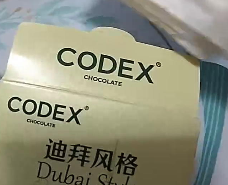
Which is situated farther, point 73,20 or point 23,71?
point 73,20

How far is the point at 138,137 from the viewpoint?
82mm

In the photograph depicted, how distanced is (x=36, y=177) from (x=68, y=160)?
0.046ft

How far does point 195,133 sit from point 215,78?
0.057m

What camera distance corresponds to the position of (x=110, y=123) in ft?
0.268

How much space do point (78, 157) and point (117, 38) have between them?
5.1cm

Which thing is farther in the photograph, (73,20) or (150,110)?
(73,20)

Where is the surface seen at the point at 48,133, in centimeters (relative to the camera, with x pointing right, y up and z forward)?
(-2.5, -1.5, 7.8)

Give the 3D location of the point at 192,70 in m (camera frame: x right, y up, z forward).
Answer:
(0.035, 0.011, 0.093)

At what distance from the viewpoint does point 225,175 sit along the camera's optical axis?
11.6cm

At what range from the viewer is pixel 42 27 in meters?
0.089

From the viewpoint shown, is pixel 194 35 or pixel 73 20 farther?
pixel 73 20

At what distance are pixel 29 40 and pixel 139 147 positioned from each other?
2.47 inches

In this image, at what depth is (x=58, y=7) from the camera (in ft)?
0.424

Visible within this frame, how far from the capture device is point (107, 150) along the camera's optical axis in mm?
80

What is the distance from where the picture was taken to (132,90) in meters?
0.086

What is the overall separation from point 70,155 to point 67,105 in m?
0.019

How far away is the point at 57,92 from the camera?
8.2cm

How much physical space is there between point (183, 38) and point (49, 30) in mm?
58

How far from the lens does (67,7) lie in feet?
0.425

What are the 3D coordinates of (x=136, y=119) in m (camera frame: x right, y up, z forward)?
(0.009, -0.010, 0.083)
